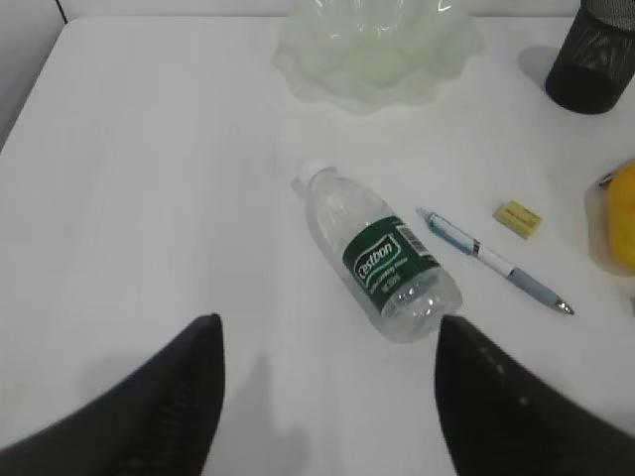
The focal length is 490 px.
[request] Which of the smooth yellow-orange mango or the bottle located at column 411, row 292 leaves more empty space between itself and the top of the image?
[reply] the bottle
[request] Suppose the robot picks up the bottle located at column 411, row 292, then the smooth yellow-orange mango. Which way does its hand move between the picks, right or left?
[reply] right
[request] If the camera pans steadily, which direction, right or left, makes the smooth yellow-orange mango drop out of view soonest?
[reply] left
[request] Starting a slow downward pan at the top of the picture, which would a viewer see before the other: the smooth yellow-orange mango or the bottle located at column 411, row 292?
[reply] the smooth yellow-orange mango
